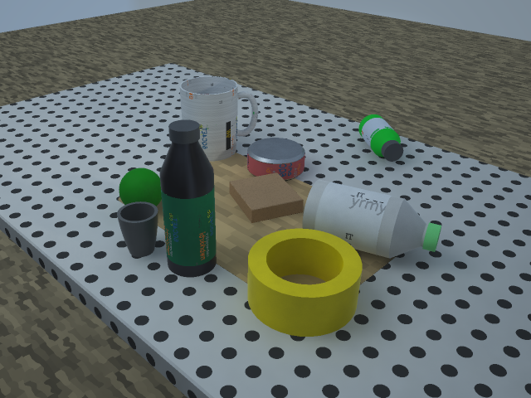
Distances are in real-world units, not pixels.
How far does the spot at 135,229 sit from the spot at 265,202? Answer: 0.175 m
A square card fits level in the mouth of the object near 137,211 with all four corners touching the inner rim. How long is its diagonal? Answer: 0.038 m
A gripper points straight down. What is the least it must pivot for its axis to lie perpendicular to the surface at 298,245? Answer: 90°
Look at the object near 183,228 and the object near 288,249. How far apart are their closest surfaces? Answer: 0.049 m
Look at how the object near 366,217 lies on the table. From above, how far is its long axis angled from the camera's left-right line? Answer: 25°
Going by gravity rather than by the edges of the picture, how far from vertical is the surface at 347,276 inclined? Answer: 90°
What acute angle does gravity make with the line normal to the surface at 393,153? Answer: 90°
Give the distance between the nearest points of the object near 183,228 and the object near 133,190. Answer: 0.080 m
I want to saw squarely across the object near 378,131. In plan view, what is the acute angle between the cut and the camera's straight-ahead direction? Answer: 81°
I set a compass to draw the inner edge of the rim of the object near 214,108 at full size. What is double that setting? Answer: 0.083 m
